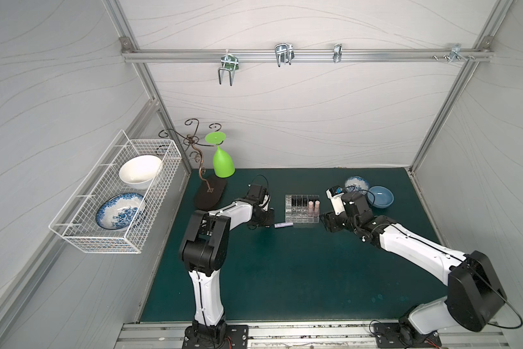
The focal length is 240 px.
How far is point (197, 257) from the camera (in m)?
0.53
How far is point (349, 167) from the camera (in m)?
1.27
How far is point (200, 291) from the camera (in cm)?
57.9
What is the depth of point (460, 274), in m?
0.44
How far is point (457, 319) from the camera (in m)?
0.47
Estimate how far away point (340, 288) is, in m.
0.86
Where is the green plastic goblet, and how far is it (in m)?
(224, 166), 0.938 m
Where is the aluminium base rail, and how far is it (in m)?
(262, 337), 0.759 m
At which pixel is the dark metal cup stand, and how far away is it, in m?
(210, 193), 1.114 m
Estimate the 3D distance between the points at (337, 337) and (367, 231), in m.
0.39
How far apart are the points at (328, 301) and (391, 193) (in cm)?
56.5
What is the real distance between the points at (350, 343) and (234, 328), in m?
0.37
